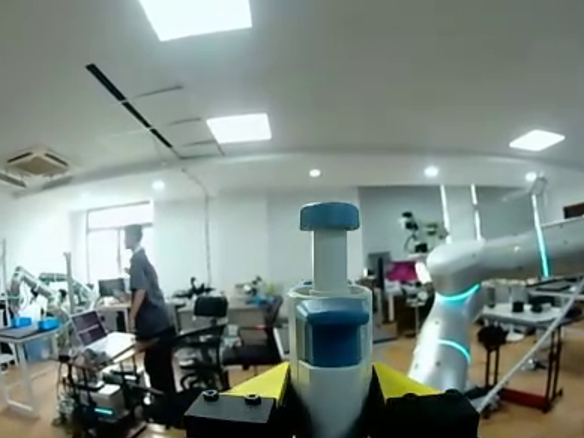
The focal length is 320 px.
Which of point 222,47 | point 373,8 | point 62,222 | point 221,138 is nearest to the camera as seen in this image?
point 373,8

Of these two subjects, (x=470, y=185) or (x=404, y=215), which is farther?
(x=470, y=185)

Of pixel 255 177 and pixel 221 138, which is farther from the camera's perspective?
pixel 255 177

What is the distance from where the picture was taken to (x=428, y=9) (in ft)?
4.85

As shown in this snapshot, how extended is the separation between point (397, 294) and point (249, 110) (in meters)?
3.61

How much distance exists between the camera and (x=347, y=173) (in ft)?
15.46

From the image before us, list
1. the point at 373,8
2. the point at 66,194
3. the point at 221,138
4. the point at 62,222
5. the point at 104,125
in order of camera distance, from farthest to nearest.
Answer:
1. the point at 62,222
2. the point at 66,194
3. the point at 221,138
4. the point at 104,125
5. the point at 373,8

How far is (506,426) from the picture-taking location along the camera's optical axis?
57.12 inches

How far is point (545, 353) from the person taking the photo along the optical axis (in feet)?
8.08

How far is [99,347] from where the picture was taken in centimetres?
167.4

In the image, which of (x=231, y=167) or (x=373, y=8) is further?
(x=231, y=167)

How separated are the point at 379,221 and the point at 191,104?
388.9 centimetres

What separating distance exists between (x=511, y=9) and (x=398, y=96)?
4.600 feet

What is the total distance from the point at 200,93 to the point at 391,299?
4.08 meters

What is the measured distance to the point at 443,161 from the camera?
4.16m

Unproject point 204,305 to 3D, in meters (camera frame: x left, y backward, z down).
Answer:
(0.723, -2.478, 0.690)

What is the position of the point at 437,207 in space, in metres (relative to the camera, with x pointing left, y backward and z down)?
(-2.693, -5.504, -0.244)

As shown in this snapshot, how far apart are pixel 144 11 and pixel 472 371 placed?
397.2 cm

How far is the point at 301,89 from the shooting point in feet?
8.25

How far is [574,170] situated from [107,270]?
8.73m

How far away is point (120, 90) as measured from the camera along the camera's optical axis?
6.946 feet

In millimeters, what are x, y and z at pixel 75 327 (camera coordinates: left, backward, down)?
(1437, -1643, 657)

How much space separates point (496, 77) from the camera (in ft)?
6.84
